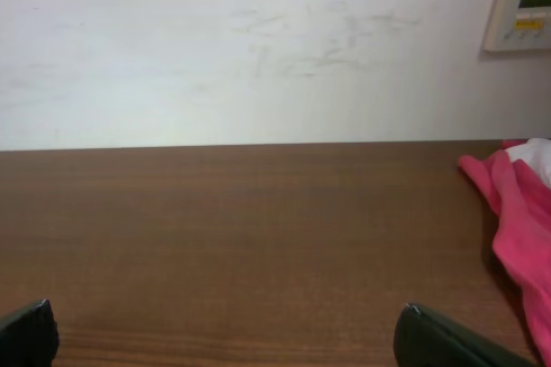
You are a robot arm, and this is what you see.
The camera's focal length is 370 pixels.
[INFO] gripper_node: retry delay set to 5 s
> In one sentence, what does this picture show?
It shows a gripper's view of a largely empty brown wooden surface with pink and white cloth off to one side.
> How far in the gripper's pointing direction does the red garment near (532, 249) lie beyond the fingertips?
21.8 centimetres
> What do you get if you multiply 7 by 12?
Multiplying 7 by 12 gives 84.
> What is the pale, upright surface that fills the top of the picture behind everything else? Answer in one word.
Wall
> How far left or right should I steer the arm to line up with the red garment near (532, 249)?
29.1 centimetres right
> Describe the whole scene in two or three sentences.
A mostly bare brown wooden surface sits against a pale, slightly scuffed wall. Some bright pink and white fabric lies at the right edge, and part of a light-coloured device with a small screen shows in the top right corner. Two dark gripper fingers poke in at the bottom.
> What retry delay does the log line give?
5 s
